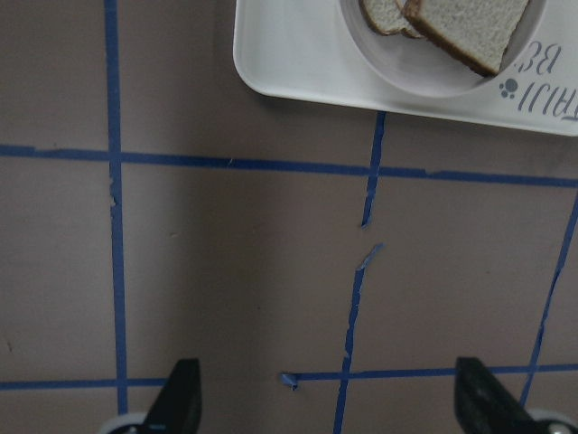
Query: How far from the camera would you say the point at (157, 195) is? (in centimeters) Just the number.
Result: 38.5
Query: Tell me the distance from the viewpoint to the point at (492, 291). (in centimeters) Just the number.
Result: 47.7
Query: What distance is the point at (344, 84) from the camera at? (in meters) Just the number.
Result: 0.382
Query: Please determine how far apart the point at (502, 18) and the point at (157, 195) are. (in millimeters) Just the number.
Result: 339
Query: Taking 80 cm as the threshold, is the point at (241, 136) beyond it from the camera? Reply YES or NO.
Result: NO
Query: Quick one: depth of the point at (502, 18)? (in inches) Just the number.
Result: 14.0
